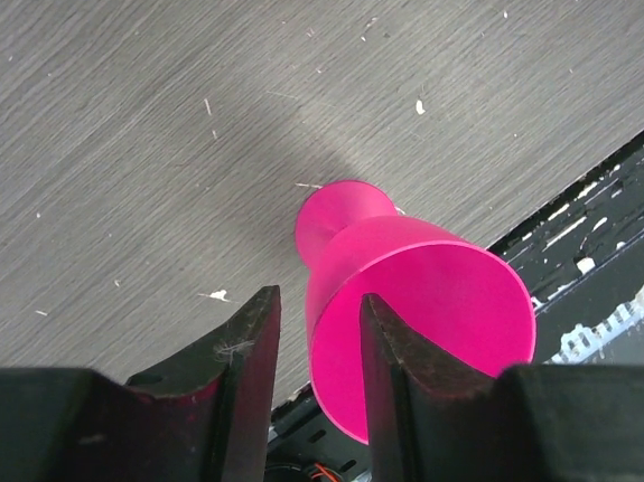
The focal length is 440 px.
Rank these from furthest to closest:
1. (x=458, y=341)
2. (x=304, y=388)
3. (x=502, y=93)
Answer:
1. (x=304, y=388)
2. (x=502, y=93)
3. (x=458, y=341)

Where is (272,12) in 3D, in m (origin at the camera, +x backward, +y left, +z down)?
(-0.267, 0.030, -0.140)

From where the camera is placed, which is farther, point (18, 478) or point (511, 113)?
point (511, 113)

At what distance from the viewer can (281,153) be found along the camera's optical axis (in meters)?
0.291

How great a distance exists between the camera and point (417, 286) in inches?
8.68

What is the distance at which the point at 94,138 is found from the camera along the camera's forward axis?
10.85 inches

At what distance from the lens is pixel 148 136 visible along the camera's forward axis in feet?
0.916

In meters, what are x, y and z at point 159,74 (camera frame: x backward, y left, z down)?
(-0.270, 0.100, -0.103)

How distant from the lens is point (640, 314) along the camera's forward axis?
35.5cm

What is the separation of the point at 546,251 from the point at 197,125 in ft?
0.876

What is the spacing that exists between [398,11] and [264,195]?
14.4cm

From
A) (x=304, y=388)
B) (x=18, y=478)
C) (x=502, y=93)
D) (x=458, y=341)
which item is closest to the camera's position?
(x=18, y=478)

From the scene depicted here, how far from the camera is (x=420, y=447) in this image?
0.207ft

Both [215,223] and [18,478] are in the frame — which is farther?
[215,223]

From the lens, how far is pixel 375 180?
303 mm

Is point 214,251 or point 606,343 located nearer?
point 214,251

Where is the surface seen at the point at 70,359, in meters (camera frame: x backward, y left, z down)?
(-0.314, 0.182, 0.086)

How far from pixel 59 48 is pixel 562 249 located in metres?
0.368

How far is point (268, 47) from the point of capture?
27.2 cm

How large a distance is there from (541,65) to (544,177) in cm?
7.7

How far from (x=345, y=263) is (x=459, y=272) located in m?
0.062

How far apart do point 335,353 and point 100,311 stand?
20.4cm

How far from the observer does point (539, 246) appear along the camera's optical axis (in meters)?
0.329
